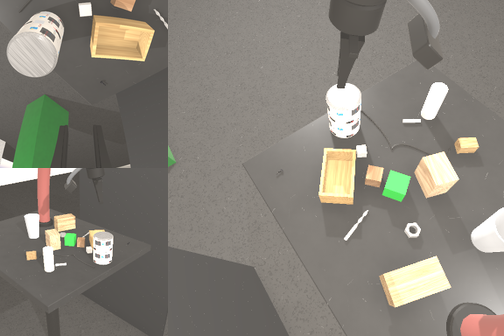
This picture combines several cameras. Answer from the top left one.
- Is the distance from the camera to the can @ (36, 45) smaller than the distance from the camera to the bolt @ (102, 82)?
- yep
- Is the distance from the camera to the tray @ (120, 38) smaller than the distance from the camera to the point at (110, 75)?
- yep
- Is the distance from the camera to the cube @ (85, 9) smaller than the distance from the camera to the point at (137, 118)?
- yep
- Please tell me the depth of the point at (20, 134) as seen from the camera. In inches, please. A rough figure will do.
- Somewhere near 55 in.
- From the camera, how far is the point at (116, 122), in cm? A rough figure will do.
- Its depth is about 206 cm.
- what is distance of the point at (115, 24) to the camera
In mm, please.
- I'd estimate 219 mm.
